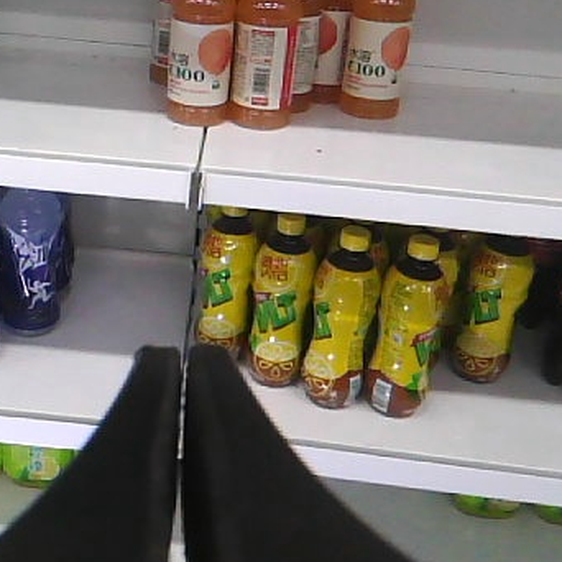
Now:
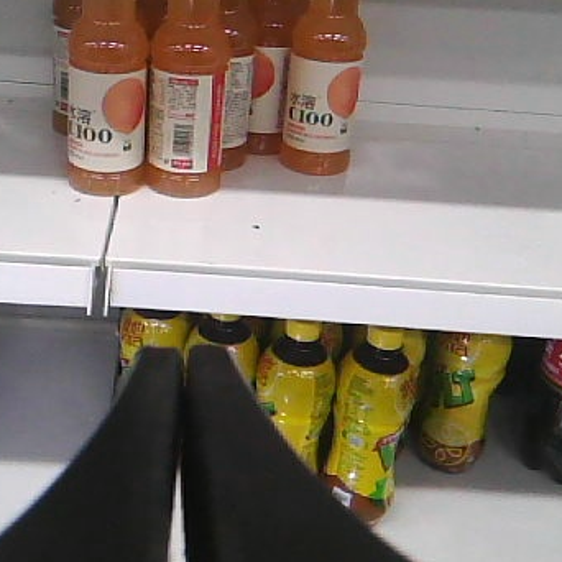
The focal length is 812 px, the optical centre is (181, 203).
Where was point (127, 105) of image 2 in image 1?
[217, 51]
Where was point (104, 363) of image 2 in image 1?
[181, 284]
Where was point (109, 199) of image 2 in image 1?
[199, 129]
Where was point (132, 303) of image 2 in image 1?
[220, 201]
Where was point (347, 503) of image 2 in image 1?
[387, 395]
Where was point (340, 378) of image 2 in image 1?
[384, 286]
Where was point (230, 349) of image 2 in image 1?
[292, 260]
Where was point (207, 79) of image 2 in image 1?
[283, 31]
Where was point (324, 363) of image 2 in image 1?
[371, 271]
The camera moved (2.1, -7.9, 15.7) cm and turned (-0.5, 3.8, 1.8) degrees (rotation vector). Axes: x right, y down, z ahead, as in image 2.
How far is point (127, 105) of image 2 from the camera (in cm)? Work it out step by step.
Match in image 1: (217, 51)
Lens distortion: small
Corrected for the turn = (217, 51) rotated by (0.5, -3.8, -1.8) degrees = (158, 44)
Shift in y = 44 - 105 = -61 px
Pixels from centre = 44 - 203 = -159 px
Depth = (focal length · move down - pixels from centre · move ahead) / shift = (812 · (-7.9) - (-159) · 15.7) / (-61) = (-6414.8 - (-2496.3)) / (-61) = -3918.5 / (-61) = 64.2 cm
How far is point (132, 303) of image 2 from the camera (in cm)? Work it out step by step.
Match in image 1: (220, 201)
Lens distortion: small
Corrected for the turn = (220, 201) rotated by (0.5, -3.8, -1.8) degrees = (166, 194)
Shift in y = 194 - 303 = -109 px
Pixels from centre = 194 - 203 = -9 px
Depth = (focal length · move down - pixels from centre · move ahead) / shift = (812 · (-7.9) - (-9) · 15.7) / (-109) = (-6414.8 - (-141.3)) / (-109) = -6273.5 / (-109) = 57.6 cm
